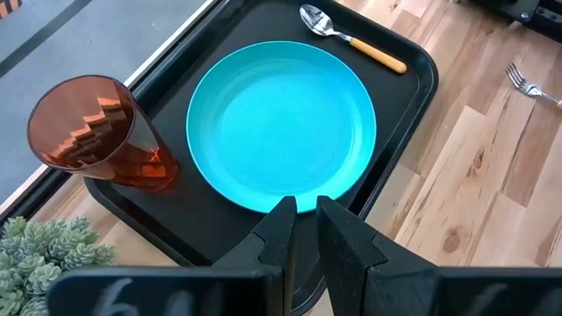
Input: Distance between end-effector fingertips and the plate at (281, 127)?
A: 12.1 inches B: 23.5 inches
Output: A
